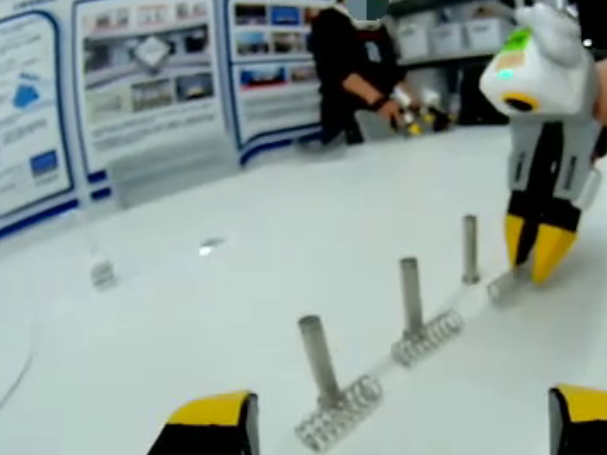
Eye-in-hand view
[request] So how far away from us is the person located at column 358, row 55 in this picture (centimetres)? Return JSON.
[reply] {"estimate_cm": 146.8}
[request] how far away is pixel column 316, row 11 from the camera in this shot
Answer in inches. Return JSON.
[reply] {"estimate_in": 94.1}
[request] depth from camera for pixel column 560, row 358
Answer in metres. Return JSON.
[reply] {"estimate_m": 0.166}
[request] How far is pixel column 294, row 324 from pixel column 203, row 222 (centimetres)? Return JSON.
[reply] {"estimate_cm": 40.9}
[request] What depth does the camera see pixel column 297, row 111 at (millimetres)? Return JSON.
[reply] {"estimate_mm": 2485}
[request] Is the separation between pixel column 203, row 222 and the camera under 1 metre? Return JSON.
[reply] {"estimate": true}
